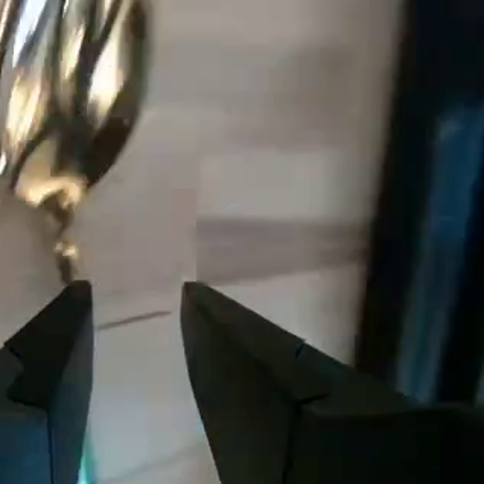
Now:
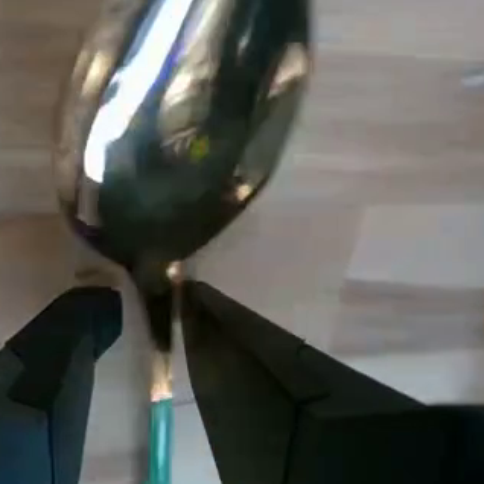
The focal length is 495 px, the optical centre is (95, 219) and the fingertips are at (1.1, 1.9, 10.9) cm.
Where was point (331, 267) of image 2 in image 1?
[186, 206]
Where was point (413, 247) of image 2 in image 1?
[245, 187]
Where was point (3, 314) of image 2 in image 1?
out of view
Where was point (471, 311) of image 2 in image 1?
[300, 238]
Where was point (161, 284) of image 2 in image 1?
[59, 222]
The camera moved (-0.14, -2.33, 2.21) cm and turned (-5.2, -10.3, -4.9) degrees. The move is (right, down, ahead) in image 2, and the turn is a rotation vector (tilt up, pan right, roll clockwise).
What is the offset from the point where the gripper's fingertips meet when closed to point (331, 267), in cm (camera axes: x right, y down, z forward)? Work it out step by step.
In image 1: (186, 206)
Lens distortion: small
With the camera's turn undone = (186, 206) rotated by (5.2, 10.3, 4.9) degrees = (286, 171)
Shift in y = 171 - 267 = -96 px
Pixels from centre = 171 - 219 = -48 px
Depth = (focal length * move down - pixels from centre * move ahead) / shift = (495 * (-2.33) - (-48) * 2.21) / (-96) = (-1153.35 - (-106.08)) / (-96) = -1047.27 / (-96) = 10.9 cm
Right of the camera = (x - centre x) * depth / focal length = (331 - 95) * 10.9 / 495 = 5.2 cm
Down from the camera = (y - centre y) * depth / focal length = (267 - 219) * 10.9 / 495 = 1.1 cm
Offset = (right, down, depth) - fingertips = (5.2, 1.1, 10.9) - (1.1, 1.9, 10.9) = (4.1, -0.8, 0.0) cm
Between the fingers? maybe
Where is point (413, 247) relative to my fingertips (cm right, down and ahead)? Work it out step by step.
In image 1: (245, 187)
Lens distortion: small
With the camera's turn undone = (245, 187) rotated by (5.2, 10.3, 4.9) degrees = (355, 155)
Shift in y = 155 - 247 = -92 px
Pixels from centre = 155 - 219 = -64 px
Depth = (focal length * move down - pixels from centre * move ahead) / shift = (495 * (-2.33) - (-64) * 2.21) / (-92) = (-1153.35 - (-141.44)) / (-92) = -1011.91 / (-92) = 11.0 cm
Right of the camera = (x - centre x) * depth / focal length = (413 - 95) * 11.0 / 495 = 7.1 cm
Down from the camera = (y - centre y) * depth / focal length = (247 - 219) * 11.0 / 495 = 0.6 cm
Offset = (right, down, depth) - fingertips = (7.1, 0.6, 11.0) - (1.1, 1.9, 10.9) = (6.0, -1.3, 0.1) cm
Between the fingers? no
